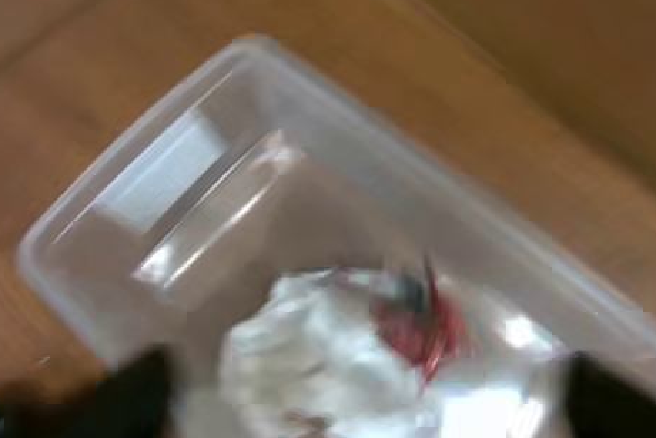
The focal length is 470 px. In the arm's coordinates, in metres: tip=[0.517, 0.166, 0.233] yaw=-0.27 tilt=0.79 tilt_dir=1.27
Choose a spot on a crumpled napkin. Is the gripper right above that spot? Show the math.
Crumpled napkin: at (305, 363)
Where the gripper would land: (356, 365)
Offset right in the picture ≈ -0.034 m
Offset up in the picture ≈ 0.001 m
Picture right, in the arm's axes = (cos(yaw), sin(yaw)) = (cos(-0.27), sin(-0.27)) = (0.964, -0.267)
Picture up, in the arm's axes = (-sin(yaw), cos(yaw)) = (0.267, 0.964)
Move = offset right × picture right + offset up × picture up = -0.034 × (0.964, -0.267) + 0.001 × (0.267, 0.964) = (-0.033, 0.010) m
Target = tip + move = (0.517, 0.166) + (-0.033, 0.010) = (0.484, 0.176) m
Length of the move = √((-0.033)² + 0.010²) = 0.034 m
Lined up (within 0.02 m)? 0.034 ≥ 0.02, so no
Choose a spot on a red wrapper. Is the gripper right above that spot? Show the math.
Red wrapper: at (419, 333)
Where the gripper would land: (356, 365)
Offset right in the picture ≈ 0.044 m
Offset up in the picture ≈ 0.022 m
Picture right, in the arm's axes = (cos(yaw), sin(yaw)) = (cos(-0.27), sin(-0.27)) = (0.964, -0.267)
Picture up, in the arm's axes = (-sin(yaw), cos(yaw)) = (0.267, 0.964)
Move = offset right × picture right + offset up × picture up = 0.044 × (0.964, -0.267) + 0.022 × (0.267, 0.964) = (0.048, 0.009) m
Target = tip + move = (0.517, 0.166) + (0.048, 0.009) = (0.565, 0.175) m
Length of the move = √(0.048² + 0.009²) = 0.049 m
Lined up (within 0.02 m)? 0.049 ≥ 0.02, so no
